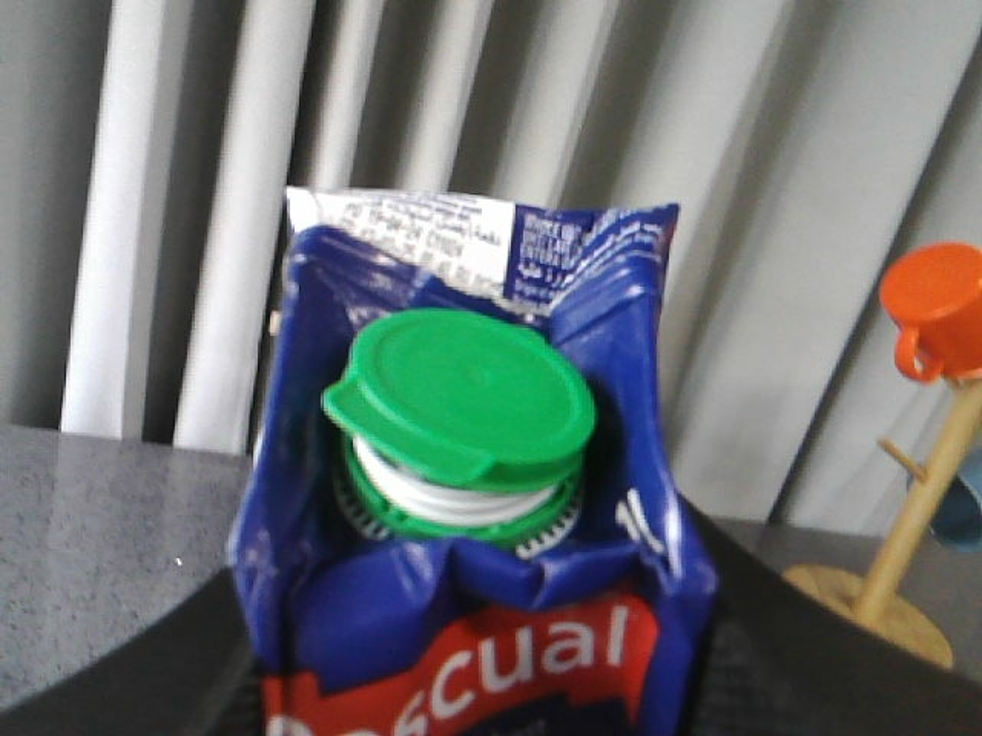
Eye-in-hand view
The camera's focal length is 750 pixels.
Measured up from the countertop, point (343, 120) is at 284 mm.
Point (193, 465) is 0 mm above the countertop.
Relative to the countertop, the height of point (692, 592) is 285 mm.
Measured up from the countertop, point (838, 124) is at 374 mm.
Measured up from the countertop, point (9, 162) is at 200 mm.
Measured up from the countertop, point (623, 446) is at 292 mm.
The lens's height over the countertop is 327 mm.
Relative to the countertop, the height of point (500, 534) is 282 mm.
